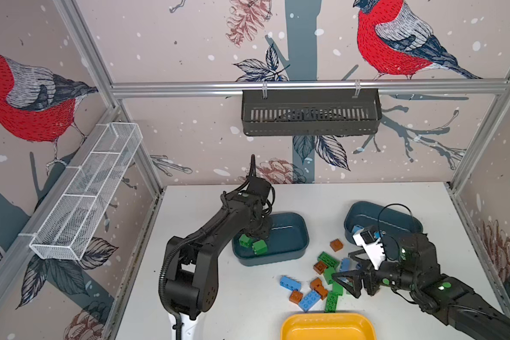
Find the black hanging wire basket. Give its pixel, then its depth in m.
(270, 112), 1.101 m
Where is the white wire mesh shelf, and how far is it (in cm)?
(95, 178), 84.1 cm
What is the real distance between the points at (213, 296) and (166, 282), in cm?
9.1
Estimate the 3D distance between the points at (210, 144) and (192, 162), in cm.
12.1
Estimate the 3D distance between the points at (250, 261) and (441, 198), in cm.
78.6
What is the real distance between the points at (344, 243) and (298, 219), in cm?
17.4
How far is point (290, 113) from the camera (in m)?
1.099
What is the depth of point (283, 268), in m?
1.006
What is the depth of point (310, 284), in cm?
95.3
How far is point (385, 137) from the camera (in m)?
1.141
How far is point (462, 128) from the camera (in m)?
1.097
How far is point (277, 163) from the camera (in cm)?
122.7
